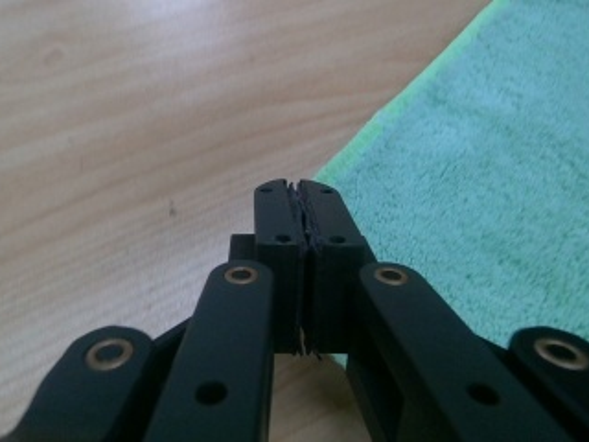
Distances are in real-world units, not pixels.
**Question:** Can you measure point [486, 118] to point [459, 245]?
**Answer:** 6.4 cm

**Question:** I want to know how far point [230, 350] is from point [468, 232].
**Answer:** 11.8 cm

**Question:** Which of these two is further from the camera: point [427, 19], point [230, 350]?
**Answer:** point [427, 19]

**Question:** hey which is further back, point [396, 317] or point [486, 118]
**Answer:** point [486, 118]

